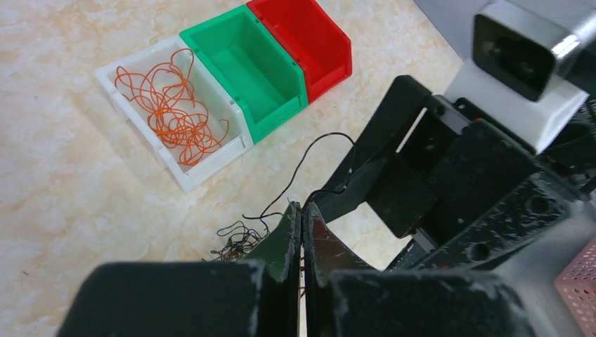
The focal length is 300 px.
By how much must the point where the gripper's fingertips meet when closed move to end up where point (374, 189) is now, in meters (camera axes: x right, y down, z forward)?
(0.051, -0.005, 0.067)

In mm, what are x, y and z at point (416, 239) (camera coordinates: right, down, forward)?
(77, 48, 207)

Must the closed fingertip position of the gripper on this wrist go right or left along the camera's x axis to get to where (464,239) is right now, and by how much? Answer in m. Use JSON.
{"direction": "right", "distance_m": 0.079}

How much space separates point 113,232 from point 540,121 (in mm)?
449

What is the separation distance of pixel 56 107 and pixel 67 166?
0.086 m

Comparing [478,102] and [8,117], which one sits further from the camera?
[8,117]

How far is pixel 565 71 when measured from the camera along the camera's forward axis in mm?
122

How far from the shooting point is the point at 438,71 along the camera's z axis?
2.273ft

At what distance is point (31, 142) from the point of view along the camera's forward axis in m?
0.390

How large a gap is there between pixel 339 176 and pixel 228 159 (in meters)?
0.285

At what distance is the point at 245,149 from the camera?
45.5 centimetres

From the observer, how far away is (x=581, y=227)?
0.690 metres

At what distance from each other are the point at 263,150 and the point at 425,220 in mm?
337

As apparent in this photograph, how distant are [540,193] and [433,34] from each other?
0.715 metres

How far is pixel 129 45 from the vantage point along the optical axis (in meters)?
0.471

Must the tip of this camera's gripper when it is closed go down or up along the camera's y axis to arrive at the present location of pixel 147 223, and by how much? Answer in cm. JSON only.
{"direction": "down", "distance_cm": 5.5}

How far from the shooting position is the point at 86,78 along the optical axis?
0.436 m

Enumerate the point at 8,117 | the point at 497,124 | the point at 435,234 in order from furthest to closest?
1. the point at 8,117
2. the point at 435,234
3. the point at 497,124

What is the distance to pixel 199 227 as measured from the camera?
1.403 ft

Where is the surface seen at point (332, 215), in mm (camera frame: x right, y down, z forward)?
(20, 32, 206)

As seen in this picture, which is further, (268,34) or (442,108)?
(268,34)

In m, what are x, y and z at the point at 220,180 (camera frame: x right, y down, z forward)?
(-0.124, 0.018, 0.457)

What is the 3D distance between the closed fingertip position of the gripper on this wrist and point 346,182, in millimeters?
45

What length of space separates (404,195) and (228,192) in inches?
12.28

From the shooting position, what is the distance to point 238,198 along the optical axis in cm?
45.8

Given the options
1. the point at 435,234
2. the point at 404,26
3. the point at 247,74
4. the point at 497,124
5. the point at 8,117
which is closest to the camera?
the point at 497,124

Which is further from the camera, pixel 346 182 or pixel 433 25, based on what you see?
pixel 433 25
